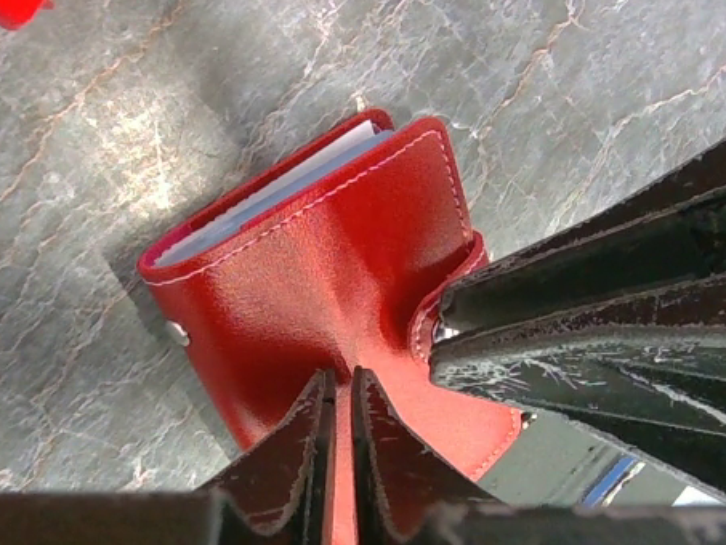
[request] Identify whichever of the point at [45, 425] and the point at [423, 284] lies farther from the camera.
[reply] The farther one is the point at [423, 284].
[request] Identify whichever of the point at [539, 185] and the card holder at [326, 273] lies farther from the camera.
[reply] The farther one is the point at [539, 185].
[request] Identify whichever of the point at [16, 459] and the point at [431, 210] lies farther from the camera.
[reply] The farther one is the point at [431, 210].
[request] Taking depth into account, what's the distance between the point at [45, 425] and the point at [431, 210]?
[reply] ~9.9 centimetres
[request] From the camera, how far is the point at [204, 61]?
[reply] Roughly 13.4 centimetres from the viewpoint.
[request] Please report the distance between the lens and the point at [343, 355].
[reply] Roughly 14.9 centimetres.
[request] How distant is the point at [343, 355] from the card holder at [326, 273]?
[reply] Around 2.2 centimetres.
